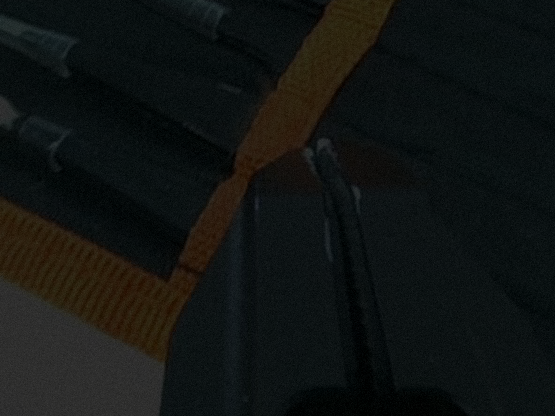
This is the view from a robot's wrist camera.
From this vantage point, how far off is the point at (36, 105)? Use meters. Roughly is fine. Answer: About 0.11 metres
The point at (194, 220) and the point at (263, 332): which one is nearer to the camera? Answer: The point at (263, 332)
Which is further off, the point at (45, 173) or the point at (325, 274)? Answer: The point at (45, 173)
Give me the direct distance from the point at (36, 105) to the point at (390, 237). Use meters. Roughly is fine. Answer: About 0.06 metres
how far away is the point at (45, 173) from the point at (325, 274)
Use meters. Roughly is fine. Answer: About 0.06 metres
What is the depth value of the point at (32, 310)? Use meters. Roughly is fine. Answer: About 0.10 metres
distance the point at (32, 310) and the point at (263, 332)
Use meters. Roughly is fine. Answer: About 0.05 metres
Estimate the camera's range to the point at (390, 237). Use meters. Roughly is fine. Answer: About 0.07 metres
